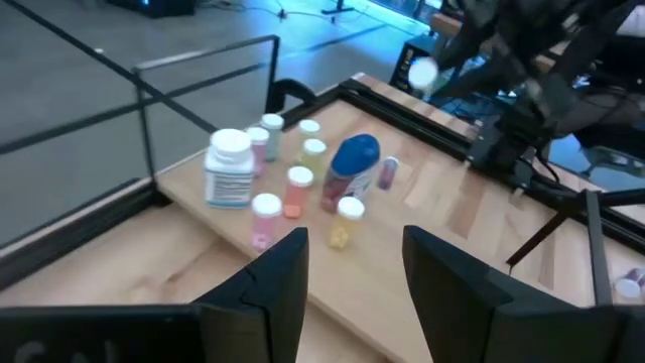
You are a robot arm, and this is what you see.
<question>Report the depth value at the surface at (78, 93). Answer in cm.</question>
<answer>188.8 centimeters.</answer>
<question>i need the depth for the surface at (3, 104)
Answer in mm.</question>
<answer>1680 millimeters.</answer>
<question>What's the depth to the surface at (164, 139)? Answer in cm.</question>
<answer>175.9 centimeters.</answer>
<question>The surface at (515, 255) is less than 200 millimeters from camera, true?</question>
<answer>No.</answer>
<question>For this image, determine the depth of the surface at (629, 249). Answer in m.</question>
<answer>0.576 meters.</answer>
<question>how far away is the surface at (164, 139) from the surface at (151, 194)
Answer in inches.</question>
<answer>60.6 inches.</answer>
